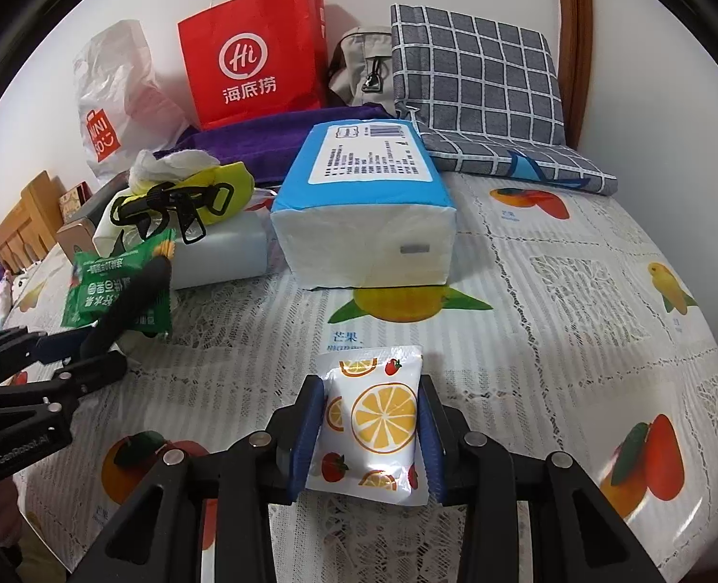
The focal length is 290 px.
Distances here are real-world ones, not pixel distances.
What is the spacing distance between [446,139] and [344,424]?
0.300 metres

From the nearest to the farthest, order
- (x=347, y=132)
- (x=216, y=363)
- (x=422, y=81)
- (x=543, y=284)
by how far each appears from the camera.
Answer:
(x=216, y=363), (x=543, y=284), (x=347, y=132), (x=422, y=81)

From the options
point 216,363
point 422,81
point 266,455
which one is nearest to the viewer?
point 266,455

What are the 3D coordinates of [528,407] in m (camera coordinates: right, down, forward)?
(0.077, 0.052, 0.109)

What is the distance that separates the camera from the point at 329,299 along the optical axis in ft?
0.537

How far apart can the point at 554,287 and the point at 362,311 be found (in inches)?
4.88

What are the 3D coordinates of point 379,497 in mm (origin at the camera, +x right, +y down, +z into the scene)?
(7, 75, 88)

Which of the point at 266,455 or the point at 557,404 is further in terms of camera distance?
the point at 557,404

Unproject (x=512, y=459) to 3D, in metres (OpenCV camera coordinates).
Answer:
(0.040, 0.043, 0.060)

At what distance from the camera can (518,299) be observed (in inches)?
6.09

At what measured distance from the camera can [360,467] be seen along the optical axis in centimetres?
9.3

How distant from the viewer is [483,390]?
11.9 centimetres

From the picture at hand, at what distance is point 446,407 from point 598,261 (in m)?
0.193

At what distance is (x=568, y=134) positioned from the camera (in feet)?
1.449

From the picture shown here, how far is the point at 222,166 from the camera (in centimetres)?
14.7

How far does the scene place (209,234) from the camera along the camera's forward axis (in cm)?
15.3

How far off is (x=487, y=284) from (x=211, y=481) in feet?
0.546

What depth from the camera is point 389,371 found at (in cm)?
11.3

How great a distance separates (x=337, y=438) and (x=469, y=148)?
0.939 ft

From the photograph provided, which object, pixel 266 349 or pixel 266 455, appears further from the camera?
pixel 266 349

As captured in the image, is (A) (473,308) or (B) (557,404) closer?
(B) (557,404)

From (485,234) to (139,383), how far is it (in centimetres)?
25.0

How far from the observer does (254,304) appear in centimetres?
16.5
